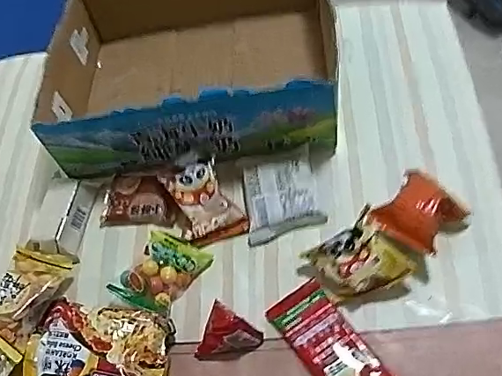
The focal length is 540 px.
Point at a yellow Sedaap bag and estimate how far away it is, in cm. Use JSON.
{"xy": [107, 364], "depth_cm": 49.1}
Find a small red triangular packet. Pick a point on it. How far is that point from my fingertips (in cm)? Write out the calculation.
Where the fingertips would meet: at (308, 372), depth ≈ 12.9 cm
Small red triangular packet: at (227, 329), depth ≈ 49.7 cm
Ahead = object depth − fingertip depth = 49.7 − 12.9 = 36.8 cm
Right of the fingertips ≈ -7.2 cm
Down from the fingertips ≈ 6.3 cm
Straight-line distance = √(ahead² + right² + down²) = √(36.8² + (-7.2)² + 6.3²) = 38.0 cm
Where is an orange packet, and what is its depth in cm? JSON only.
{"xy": [420, 210], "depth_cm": 53.3}
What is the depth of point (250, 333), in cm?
51.1
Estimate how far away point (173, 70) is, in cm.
70.4
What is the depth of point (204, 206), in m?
0.58
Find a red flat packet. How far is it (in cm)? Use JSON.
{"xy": [332, 360], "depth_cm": 50.8}
